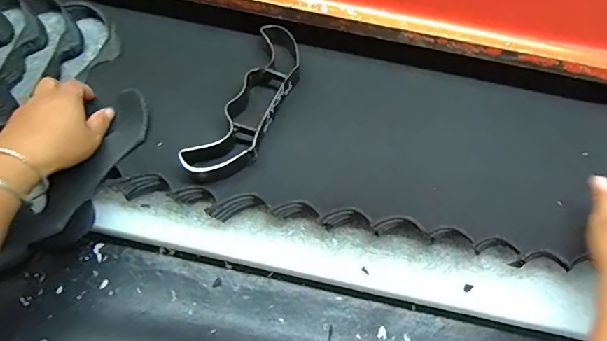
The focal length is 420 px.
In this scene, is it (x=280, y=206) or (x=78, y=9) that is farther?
(x=78, y=9)

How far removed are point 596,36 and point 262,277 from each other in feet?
1.897

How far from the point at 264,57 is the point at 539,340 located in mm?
477

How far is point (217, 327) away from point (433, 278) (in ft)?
0.805

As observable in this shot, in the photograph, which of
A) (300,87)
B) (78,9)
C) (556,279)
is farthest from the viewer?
(78,9)

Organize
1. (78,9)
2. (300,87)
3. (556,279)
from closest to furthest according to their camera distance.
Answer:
(556,279)
(300,87)
(78,9)

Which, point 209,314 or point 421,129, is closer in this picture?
point 209,314

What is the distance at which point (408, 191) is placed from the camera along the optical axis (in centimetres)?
67.0

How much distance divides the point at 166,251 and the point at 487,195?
1.573ft

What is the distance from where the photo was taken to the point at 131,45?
0.579 meters

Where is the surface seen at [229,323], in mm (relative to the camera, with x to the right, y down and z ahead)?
(-79, 169, 482)

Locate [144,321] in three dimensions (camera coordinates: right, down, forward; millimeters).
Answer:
(-167, 161, 478)

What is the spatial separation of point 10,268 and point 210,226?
21.7cm

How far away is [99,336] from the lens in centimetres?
46.7

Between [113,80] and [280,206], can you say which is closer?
[280,206]

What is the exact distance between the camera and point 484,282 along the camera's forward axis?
464 mm

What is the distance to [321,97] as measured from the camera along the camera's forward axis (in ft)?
1.773

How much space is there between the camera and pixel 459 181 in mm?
667

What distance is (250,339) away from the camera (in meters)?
0.474

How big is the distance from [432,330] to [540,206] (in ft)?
0.962

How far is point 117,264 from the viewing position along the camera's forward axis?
20.37 inches

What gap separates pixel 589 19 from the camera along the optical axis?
22.04 inches

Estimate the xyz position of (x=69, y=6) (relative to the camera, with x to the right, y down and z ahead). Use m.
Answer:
(-0.308, -0.219, 0.609)
